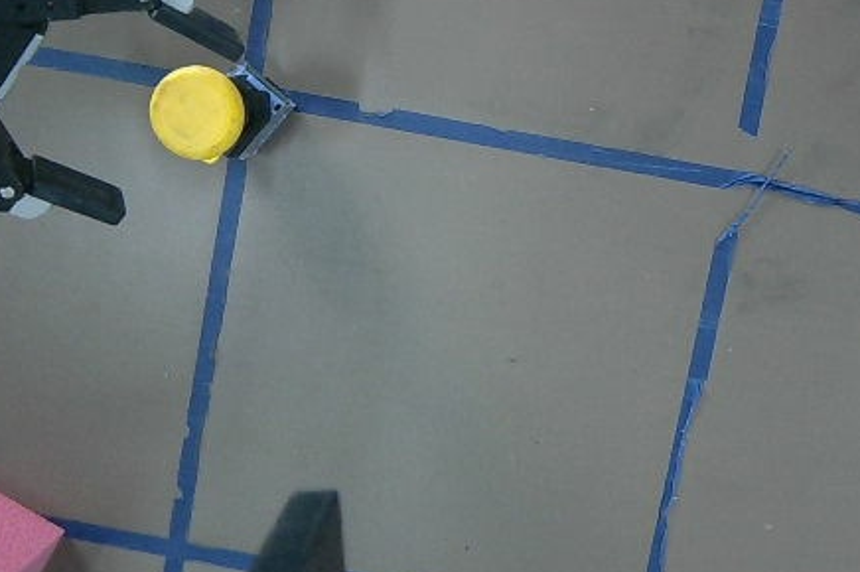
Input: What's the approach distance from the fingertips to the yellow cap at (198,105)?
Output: Around 22.5 cm.
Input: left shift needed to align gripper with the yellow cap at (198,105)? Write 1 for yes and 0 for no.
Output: 1
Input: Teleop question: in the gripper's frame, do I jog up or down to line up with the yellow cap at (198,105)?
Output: Up.
